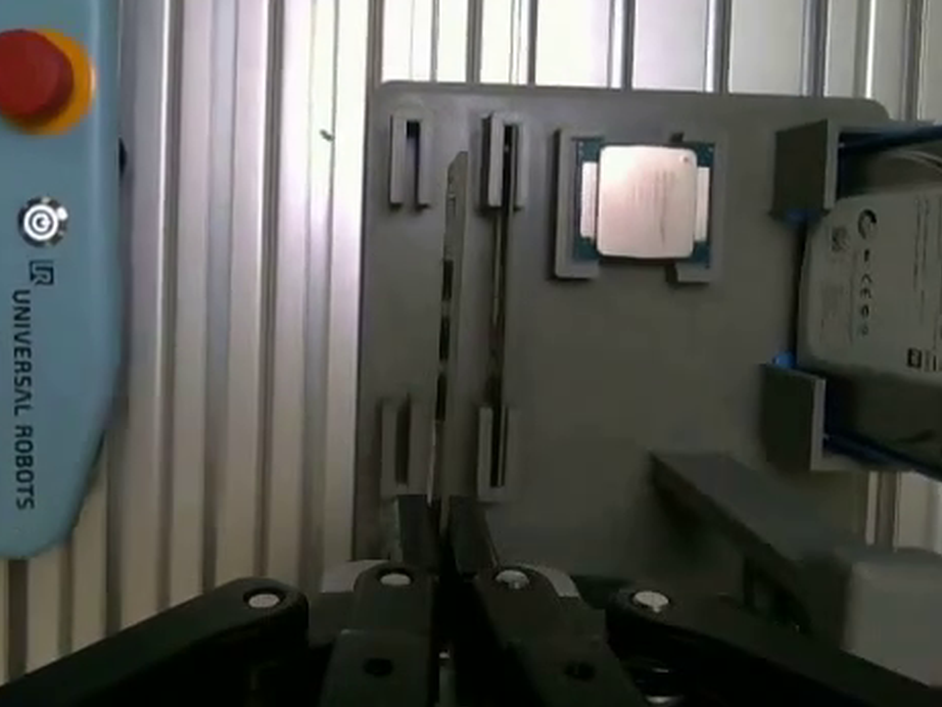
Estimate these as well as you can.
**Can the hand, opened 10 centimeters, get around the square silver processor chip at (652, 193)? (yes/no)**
yes

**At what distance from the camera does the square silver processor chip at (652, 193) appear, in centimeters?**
around 30.4 centimeters

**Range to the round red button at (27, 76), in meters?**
around 0.261 meters

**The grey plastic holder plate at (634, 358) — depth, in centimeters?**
around 32.0 centimeters

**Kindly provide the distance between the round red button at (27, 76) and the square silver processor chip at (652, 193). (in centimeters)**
around 22.5 centimeters

